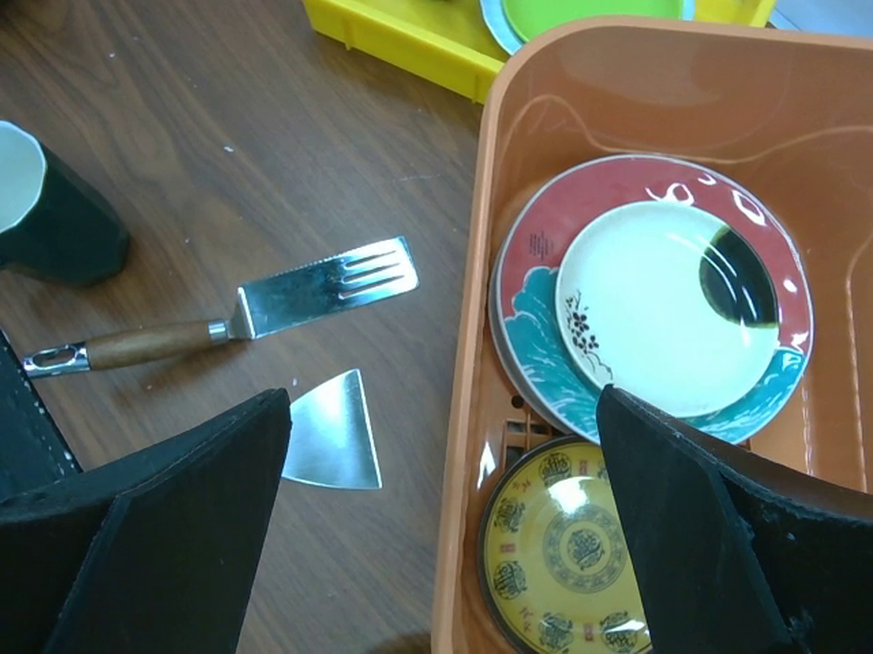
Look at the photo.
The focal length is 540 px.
| camera range to the orange plastic bin at (768,108) (centimeters) | 33.0 |
| fingers to the yellow patterned plate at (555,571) forward along the approach axis (centimeters) | 2.1 |
